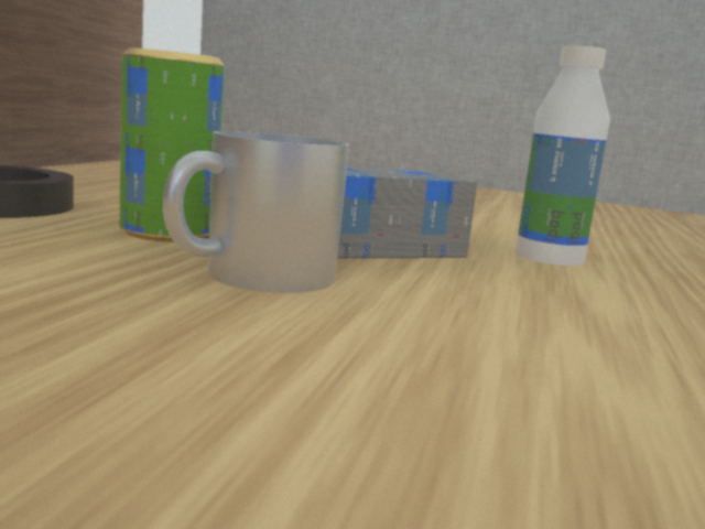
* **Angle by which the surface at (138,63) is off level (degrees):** 90 degrees
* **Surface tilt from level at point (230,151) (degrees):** 90 degrees
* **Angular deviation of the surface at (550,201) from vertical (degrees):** 0 degrees
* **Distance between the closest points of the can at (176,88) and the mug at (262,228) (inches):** 2.0 in
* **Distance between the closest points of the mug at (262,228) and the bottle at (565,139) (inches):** 6.9 in
